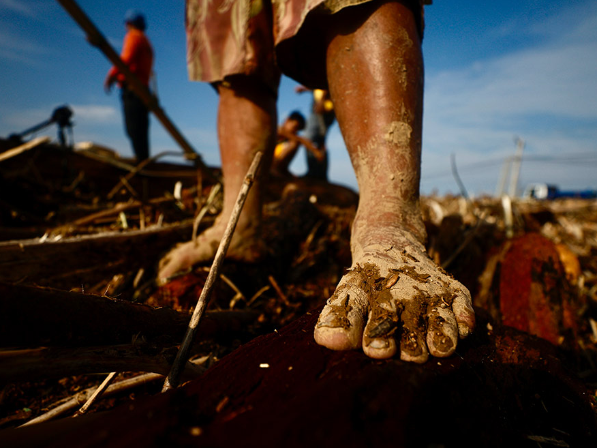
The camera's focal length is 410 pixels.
A ruler laid along the thin stick at (210, 277) would read about 198 millimetres.
The thin stick at (210, 277) lies at roughly 322 millimetres from the camera.
The camera's distance to the wooden log at (63, 256) comes out to 501 millimetres.
